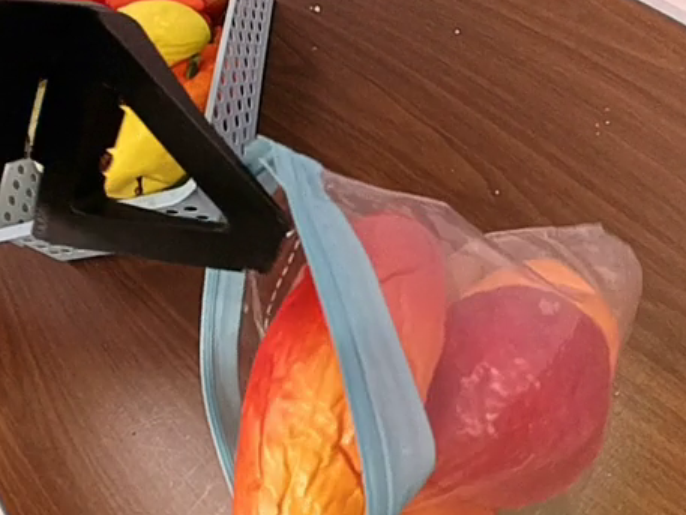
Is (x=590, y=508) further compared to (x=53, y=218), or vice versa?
(x=590, y=508)

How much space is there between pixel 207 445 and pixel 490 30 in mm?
379

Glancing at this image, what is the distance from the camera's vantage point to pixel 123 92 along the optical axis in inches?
4.30

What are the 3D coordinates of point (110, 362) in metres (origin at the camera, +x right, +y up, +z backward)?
(-0.180, -0.080, -0.360)

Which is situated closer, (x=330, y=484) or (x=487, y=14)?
(x=330, y=484)

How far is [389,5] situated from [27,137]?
1.227ft

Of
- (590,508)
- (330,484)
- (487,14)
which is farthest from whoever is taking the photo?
(487,14)

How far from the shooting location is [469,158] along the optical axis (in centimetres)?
33.9

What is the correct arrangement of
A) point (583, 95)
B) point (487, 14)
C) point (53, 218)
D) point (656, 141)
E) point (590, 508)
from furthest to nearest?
point (487, 14) → point (583, 95) → point (656, 141) → point (590, 508) → point (53, 218)

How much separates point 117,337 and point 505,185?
30.5cm

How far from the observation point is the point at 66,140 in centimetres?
11.7

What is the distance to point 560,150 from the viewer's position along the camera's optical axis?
323mm

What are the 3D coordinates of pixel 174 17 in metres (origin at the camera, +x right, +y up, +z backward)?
(-0.121, 0.172, -0.324)

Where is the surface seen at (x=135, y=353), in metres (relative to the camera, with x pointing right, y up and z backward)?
(-0.155, -0.071, -0.356)

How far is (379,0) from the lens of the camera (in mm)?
423

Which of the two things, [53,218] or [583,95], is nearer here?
[53,218]

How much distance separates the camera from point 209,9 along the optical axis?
386 mm

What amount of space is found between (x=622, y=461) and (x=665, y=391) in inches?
1.94

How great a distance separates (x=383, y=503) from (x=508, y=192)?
272 millimetres

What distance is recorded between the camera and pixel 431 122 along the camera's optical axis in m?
0.358

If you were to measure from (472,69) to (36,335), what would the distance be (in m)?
0.428

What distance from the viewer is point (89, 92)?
11.2 centimetres

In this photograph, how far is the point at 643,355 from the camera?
0.261 m
